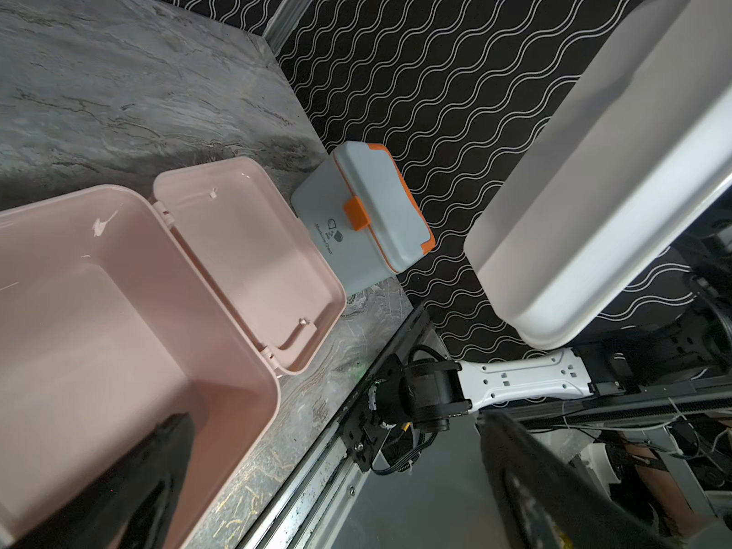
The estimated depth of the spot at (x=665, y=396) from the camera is 43 centimeters.
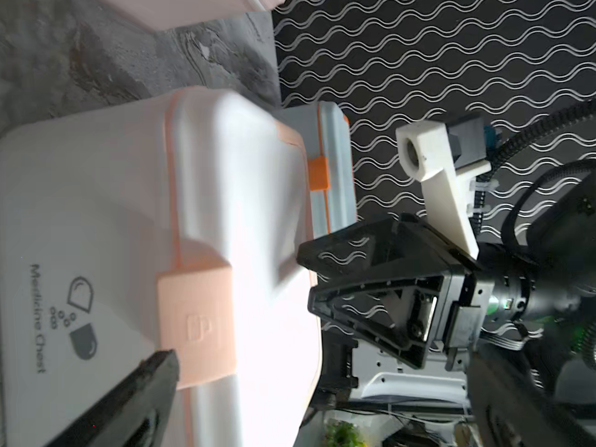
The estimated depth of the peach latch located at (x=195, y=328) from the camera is 14 centimeters.
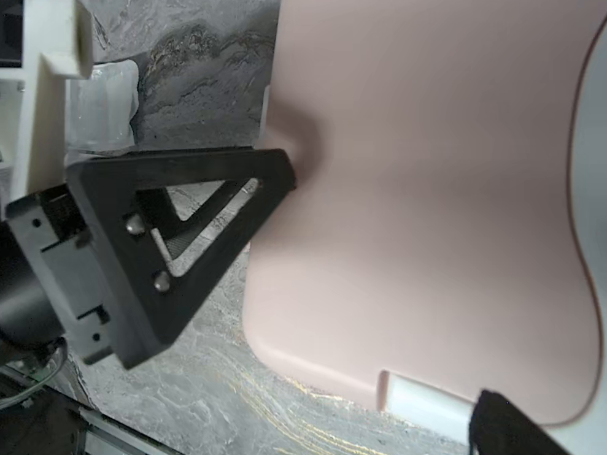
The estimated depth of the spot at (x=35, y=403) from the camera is 50 centimeters.
